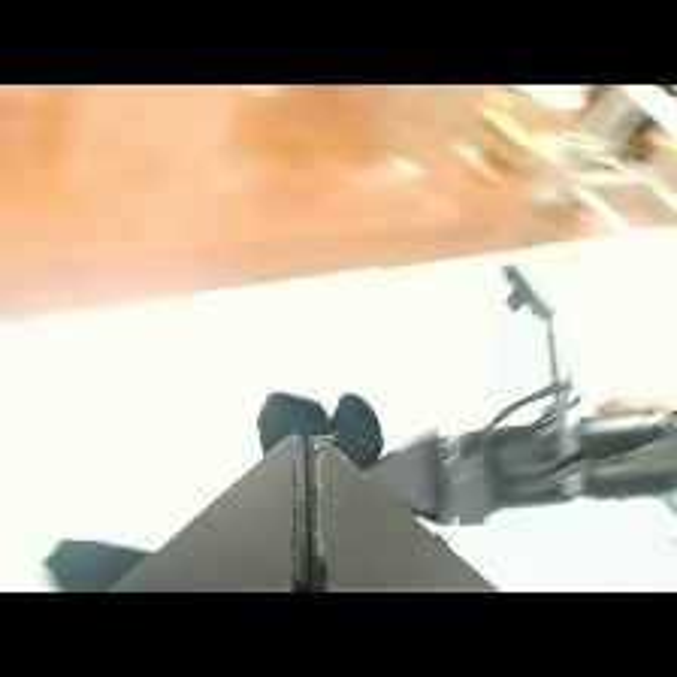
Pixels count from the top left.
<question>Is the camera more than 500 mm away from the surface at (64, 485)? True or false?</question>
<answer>True.</answer>
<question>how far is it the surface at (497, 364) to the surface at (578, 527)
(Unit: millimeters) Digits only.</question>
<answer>251</answer>
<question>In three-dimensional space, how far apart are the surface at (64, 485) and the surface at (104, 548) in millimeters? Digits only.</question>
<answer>73</answer>
